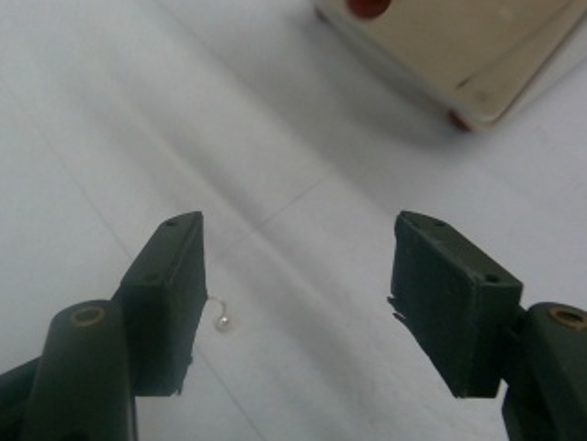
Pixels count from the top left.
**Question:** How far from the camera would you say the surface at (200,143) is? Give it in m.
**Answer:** The surface at (200,143) sits about 0.178 meters away.

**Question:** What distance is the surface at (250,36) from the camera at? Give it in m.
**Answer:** The depth is 0.210 meters.

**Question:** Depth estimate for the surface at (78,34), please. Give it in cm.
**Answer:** Somewhere near 20.3 centimeters.

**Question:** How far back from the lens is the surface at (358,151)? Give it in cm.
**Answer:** 18.2 centimeters or so.

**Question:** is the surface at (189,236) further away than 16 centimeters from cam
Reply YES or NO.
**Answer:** NO

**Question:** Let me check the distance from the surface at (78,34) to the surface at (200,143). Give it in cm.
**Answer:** Straight line: 9.9 centimeters.

